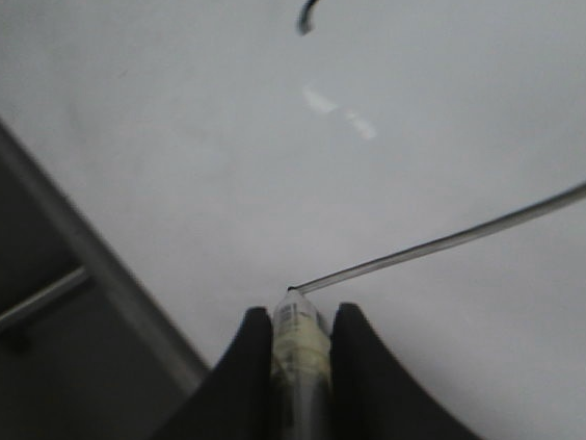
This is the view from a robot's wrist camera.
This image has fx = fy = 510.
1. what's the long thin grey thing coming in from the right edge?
a thin rod or stiff wire
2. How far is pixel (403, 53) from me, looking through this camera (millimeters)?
155 millimetres.
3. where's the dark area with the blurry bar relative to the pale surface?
It's next to the pale surface, on its left side in the view.
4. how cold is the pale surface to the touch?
Can't tell its temperature from a photo.
